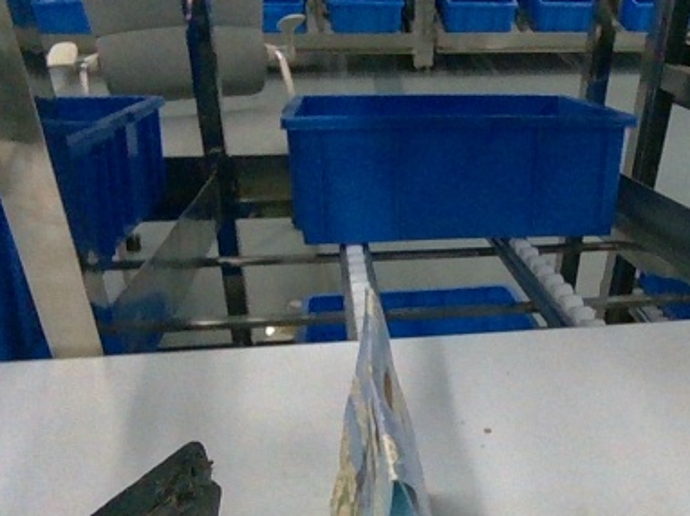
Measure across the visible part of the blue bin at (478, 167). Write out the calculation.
Real size: about 44.1 cm
Edges: (292, 170), (619, 165)
Size in pixels = sqrt((619 - 292)^2 + (170 - 165)^2) = 327 px
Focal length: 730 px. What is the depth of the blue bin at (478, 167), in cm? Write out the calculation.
Depth = focal length * real size / size in pixels = 730 * 44.1 / 327 = 98.4 cm
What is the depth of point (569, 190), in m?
1.004
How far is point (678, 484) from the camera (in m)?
0.463
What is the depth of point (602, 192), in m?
1.011
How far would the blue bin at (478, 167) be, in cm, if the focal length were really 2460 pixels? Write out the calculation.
Depth = focal length * real size / size in pixels = 2460 * 44.1 / 327 = 331.8 cm
